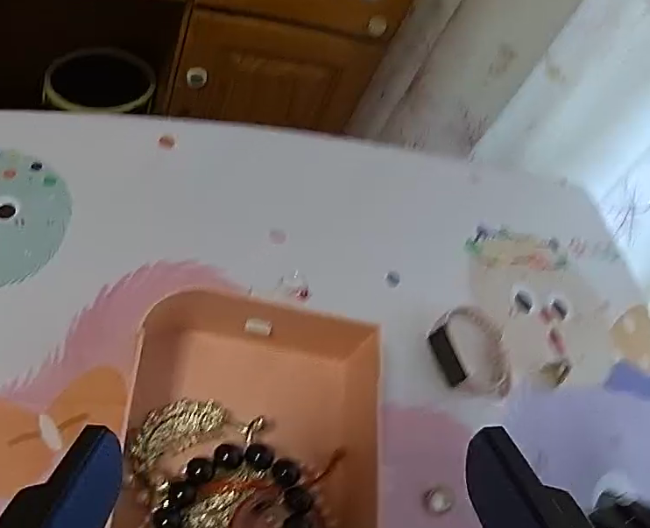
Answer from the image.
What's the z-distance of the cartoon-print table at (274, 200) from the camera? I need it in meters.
0.399 meters

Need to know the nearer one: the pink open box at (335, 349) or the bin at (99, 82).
the pink open box

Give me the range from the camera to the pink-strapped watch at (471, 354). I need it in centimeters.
38.5 centimeters

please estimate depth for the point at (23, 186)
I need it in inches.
12.8 inches

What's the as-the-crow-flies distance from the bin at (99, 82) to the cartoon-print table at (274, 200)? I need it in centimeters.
83.5 centimeters

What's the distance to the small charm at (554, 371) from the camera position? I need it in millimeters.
409 millimeters

